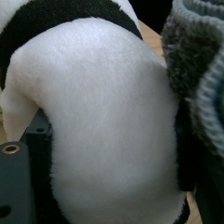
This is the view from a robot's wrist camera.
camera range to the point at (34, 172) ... 73 millimeters.
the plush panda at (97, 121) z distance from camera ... 76 millimeters.
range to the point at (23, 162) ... 61 millimeters.
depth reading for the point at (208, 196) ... 72 millimeters.
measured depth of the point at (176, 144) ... 80 millimeters.
